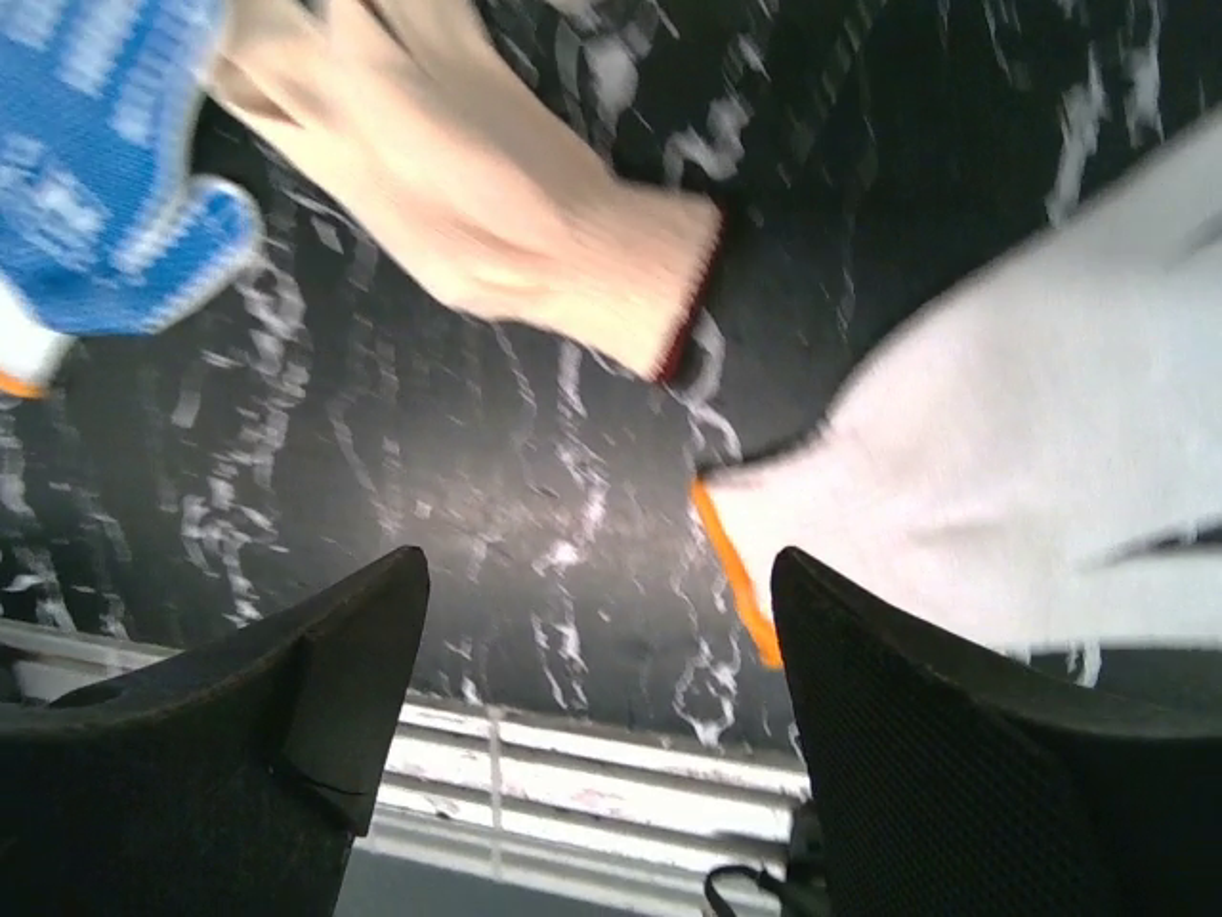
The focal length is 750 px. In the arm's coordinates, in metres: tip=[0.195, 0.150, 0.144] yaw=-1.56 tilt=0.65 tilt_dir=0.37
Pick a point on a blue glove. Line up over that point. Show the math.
Blue glove: at (117, 243)
Spot straight below the gripper: (701, 428)
Offset right in the image ≈ -0.241 m
Offset up in the image ≈ 0.068 m
Image right, in the arm's axes = (cos(yaw), sin(yaw)) = (cos(-1.56), sin(-1.56)) = (0.011, -1.000)
Image up, in the arm's axes = (-sin(yaw), cos(yaw)) = (1.000, 0.011)
Move = offset right × image right + offset up × image up = -0.241 × (0.011, -1.000) + 0.068 × (1.000, 0.011) = (0.065, 0.242) m
Goal = tip + move = (0.195, 0.150) + (0.065, 0.242) = (0.260, 0.392) m
Length of the move = √(0.065² + 0.242²) = 0.251 m
Lined up to begin with (within 0.02 m)? 0.251 ≥ 0.02, so no
